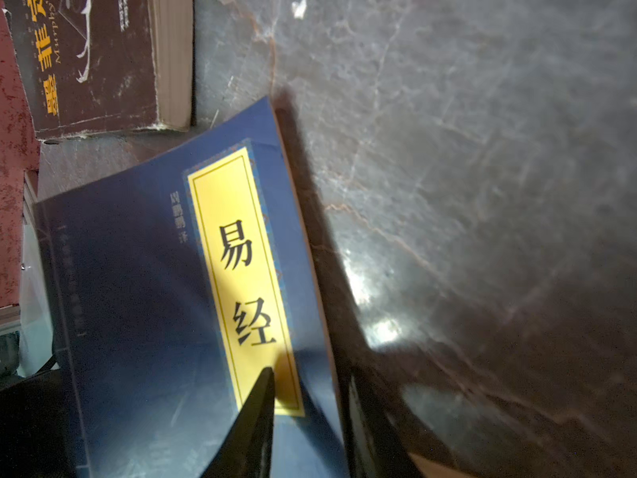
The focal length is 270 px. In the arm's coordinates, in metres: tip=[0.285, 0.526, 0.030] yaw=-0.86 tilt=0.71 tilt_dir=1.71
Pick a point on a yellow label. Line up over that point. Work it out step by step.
Yellow label: at (225, 194)
Where the gripper would land: (308, 387)
Gap right in the picture ≈ -0.034 m
Gap up in the picture ≈ 0.063 m
Picture right, in the arm's axes = (cos(yaw), sin(yaw)) = (cos(-0.86), sin(-0.86)) = (0.652, -0.758)
Picture up, in the arm's axes = (-sin(yaw), cos(yaw)) = (0.758, 0.652)
Move = gap right × picture right + gap up × picture up = -0.034 × (0.652, -0.758) + 0.063 × (0.758, 0.652) = (0.026, 0.067) m
New position = tip + move = (0.285, 0.526) + (0.026, 0.067) = (0.311, 0.593) m
Length of the move = √(0.026² + 0.067²) = 0.072 m
Lined up before moving (within 0.02 m)? 0.072 ≥ 0.02, so no
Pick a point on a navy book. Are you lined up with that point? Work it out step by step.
Navy book: at (180, 267)
Where the gripper would land: (308, 387)
Gap right in the picture ≈ -0.057 m
Gap up in the picture ≈ 0.035 m
Picture right, in the arm's axes = (cos(yaw), sin(yaw)) = (cos(-0.86), sin(-0.86)) = (0.652, -0.758)
Picture up, in the arm's axes = (-sin(yaw), cos(yaw)) = (0.758, 0.652)
Move = gap right × picture right + gap up × picture up = -0.057 × (0.652, -0.758) + 0.035 × (0.758, 0.652) = (-0.011, 0.066) m
New position = tip + move = (0.285, 0.526) + (-0.011, 0.066) = (0.274, 0.592) m
Length of the move = √((-0.011)² + 0.066²) = 0.067 m
Lined up (within 0.02 m)? 0.067 ≥ 0.02, so no
